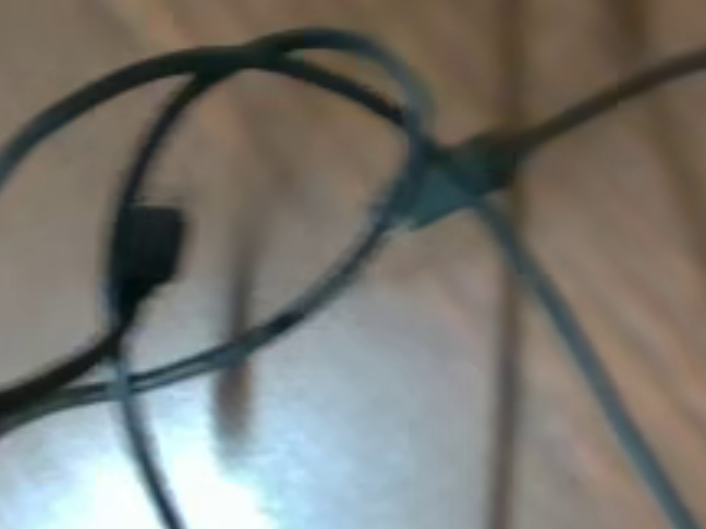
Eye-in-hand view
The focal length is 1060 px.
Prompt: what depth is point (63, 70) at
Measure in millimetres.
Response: About 325 mm

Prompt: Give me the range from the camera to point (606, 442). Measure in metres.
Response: About 0.29 m

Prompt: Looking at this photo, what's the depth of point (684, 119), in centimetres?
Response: About 28 cm

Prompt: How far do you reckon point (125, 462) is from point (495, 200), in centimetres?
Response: About 14 cm

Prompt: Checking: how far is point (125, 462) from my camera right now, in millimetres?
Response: About 321 mm

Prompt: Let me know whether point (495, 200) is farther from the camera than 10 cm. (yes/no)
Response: Yes

